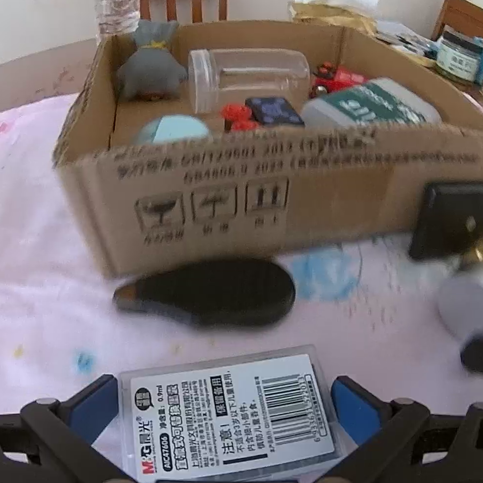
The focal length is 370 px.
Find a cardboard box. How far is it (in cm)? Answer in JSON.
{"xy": [150, 209], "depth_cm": 15.2}
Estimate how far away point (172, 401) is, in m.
0.136
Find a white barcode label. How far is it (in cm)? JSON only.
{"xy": [231, 419], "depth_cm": 13.3}
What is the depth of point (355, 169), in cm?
15.6
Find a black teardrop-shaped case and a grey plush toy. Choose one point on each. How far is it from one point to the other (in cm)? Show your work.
Black teardrop-shaped case: pixel (240, 291), depth ~ 16.1 cm
Grey plush toy: pixel (150, 74), depth ~ 26.0 cm
Gap in the image plane ~ 19.4 cm
Depth gap = 26.0 - 16.1 = 9.9 cm
Distance = sqrt(gap in the image plane**2 + depth gap**2) = sqrt(19.4**2 + 9.9**2) = 21.8 cm
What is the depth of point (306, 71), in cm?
23.9
